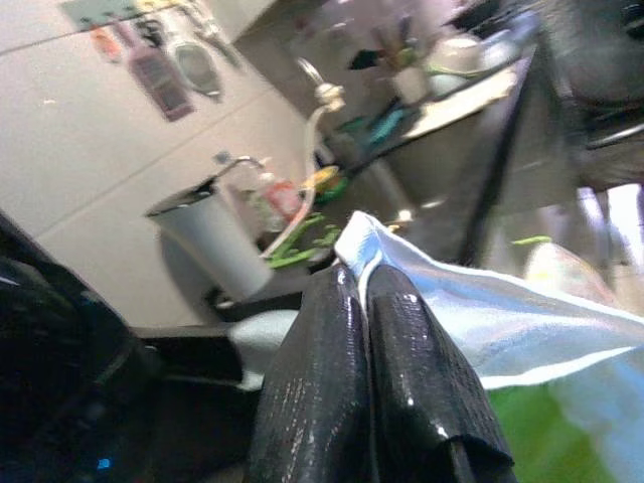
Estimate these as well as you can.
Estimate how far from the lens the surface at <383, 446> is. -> Approx. 0.058m
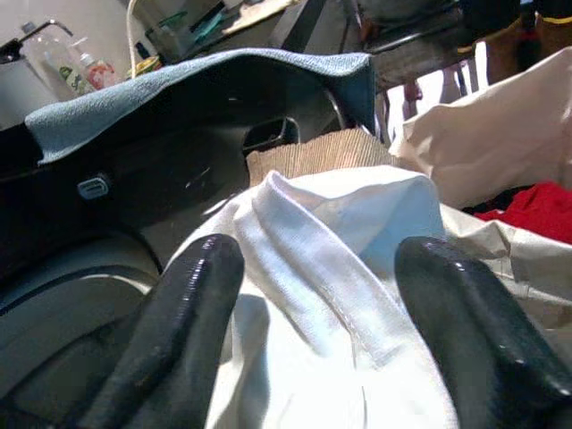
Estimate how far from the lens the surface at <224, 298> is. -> Approx. 0.093m
